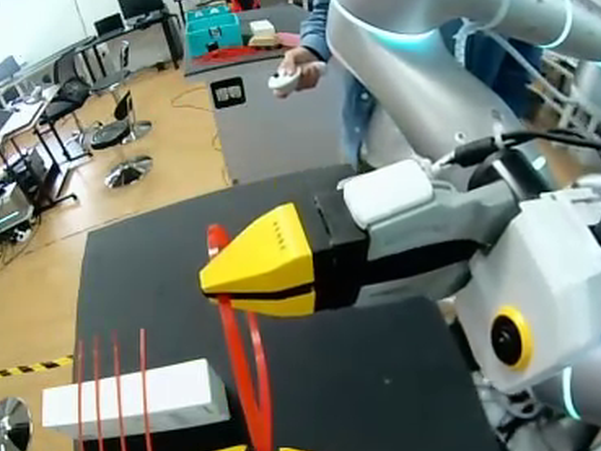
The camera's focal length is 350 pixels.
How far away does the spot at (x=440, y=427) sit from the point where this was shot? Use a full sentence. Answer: The depth at the spot at (x=440, y=427) is 430 millimetres.
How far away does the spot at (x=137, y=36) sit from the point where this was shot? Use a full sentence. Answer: The depth at the spot at (x=137, y=36) is 3747 millimetres.
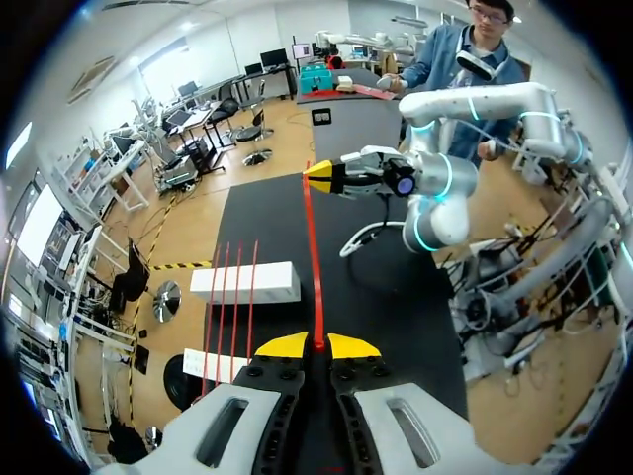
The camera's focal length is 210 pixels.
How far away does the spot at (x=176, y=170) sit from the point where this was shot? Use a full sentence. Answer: The depth at the spot at (x=176, y=170) is 2023 millimetres.
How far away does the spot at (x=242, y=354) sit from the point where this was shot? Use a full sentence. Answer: The depth at the spot at (x=242, y=354) is 464 millimetres.
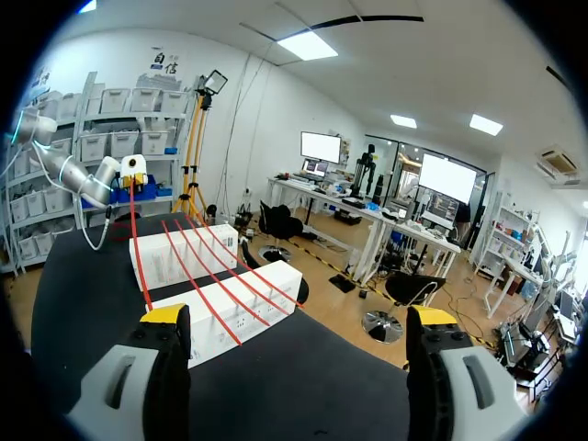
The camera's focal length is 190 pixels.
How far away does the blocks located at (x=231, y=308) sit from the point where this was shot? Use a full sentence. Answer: The depth at the blocks located at (x=231, y=308) is 246 millimetres.
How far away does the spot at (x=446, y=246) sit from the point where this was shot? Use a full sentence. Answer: The depth at the spot at (x=446, y=246) is 1245 millimetres.
